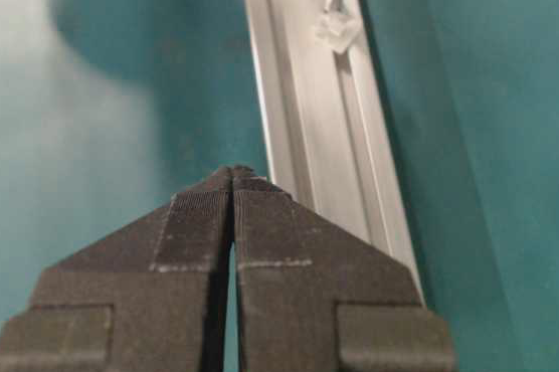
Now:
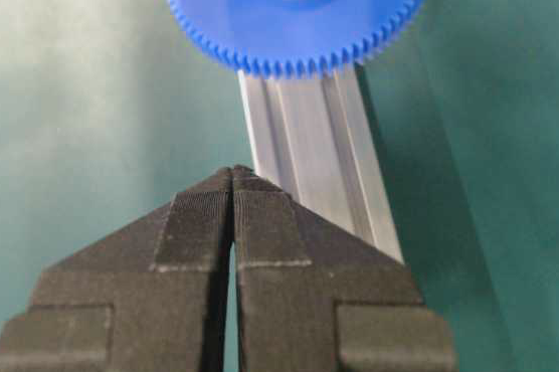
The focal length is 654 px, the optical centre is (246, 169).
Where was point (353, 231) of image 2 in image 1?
[365, 237]
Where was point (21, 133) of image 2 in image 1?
[26, 128]
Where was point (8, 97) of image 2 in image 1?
[12, 90]
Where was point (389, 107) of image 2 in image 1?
[403, 107]
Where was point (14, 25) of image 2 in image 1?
[18, 15]
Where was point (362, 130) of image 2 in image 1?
[376, 132]
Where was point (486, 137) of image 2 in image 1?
[501, 140]
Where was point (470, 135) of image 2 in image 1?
[485, 138]
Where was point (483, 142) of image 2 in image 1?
[498, 145]
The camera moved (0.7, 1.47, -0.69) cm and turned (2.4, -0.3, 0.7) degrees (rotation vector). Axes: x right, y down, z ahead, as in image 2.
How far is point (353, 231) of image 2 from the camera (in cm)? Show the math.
Match in image 1: (365, 237)
Lens distortion: small
With the camera's turn undone = (365, 237) rotated by (-2.4, 0.3, -0.7) degrees = (370, 263)
Shift in y = 263 - 231 = 32 px
Pixels from centre = 263 - 169 = 94 px
Depth = (focal length × move down - pixels from centre × move ahead) / shift = (654 × 1.47 - 94 × (-0.69)) / 32 = (961.38 - (-64.86)) / 32 = 1026.24 / 32 = 32.1 cm
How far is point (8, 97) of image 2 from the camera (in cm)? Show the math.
Match in image 1: (12, 90)
Lens distortion: small
With the camera's turn undone = (12, 90) rotated by (-2.4, 0.3, -0.7) degrees = (16, 121)
Shift in y = 121 - 97 = 24 px
Pixels from centre = 121 - 169 = -48 px
Depth = (focal length × move down - pixels from centre × move ahead) / shift = (654 × 1.47 - (-48) × (-0.69)) / 24 = (961.38 - 33.12) / 24 = 928.26 / 24 = 38.7 cm
